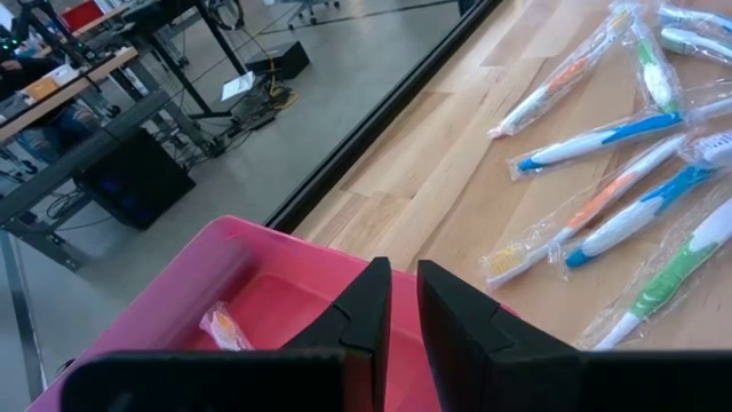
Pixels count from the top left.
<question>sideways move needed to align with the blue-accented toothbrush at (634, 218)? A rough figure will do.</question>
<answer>Right by 13 centimetres</answer>
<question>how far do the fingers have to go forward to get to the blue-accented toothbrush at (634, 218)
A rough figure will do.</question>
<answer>9 centimetres</answer>
